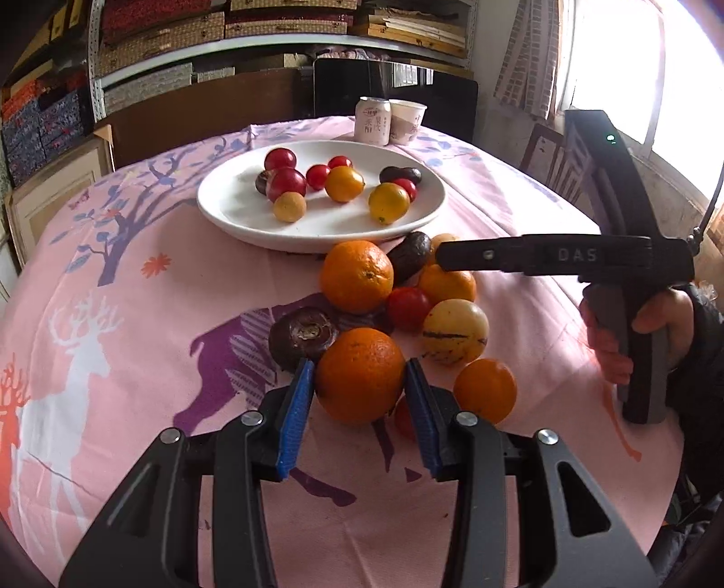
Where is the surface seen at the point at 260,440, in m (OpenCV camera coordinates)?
(-0.028, 0.041, 0.070)

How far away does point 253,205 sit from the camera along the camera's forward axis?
0.854ft

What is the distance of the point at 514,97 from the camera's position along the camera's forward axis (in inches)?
39.94

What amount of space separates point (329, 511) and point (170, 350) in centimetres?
13.7

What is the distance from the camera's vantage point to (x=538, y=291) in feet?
0.702

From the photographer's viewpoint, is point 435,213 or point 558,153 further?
point 558,153

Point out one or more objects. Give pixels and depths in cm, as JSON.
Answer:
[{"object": "large orange", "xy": [358, 394], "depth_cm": 10.5}, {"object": "paper cup", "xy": [407, 120], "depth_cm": 42.6}, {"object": "red tomato", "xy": [407, 308], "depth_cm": 16.5}, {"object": "drink can", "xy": [372, 121], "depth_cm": 41.0}, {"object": "dark wrinkled fruit", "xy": [303, 335], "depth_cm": 14.9}]

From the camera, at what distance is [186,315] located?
17.2 centimetres

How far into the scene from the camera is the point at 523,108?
1.003 meters

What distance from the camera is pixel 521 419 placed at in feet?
0.442

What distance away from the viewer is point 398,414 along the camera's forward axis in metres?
0.130

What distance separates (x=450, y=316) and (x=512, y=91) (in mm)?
1607

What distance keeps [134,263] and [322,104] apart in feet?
3.480

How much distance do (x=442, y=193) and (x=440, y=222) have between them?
35 mm

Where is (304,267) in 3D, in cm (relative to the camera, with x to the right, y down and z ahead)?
(-4.2, -2.4, 21.2)

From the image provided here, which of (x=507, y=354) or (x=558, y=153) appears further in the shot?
(x=558, y=153)

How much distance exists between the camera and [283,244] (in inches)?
7.30
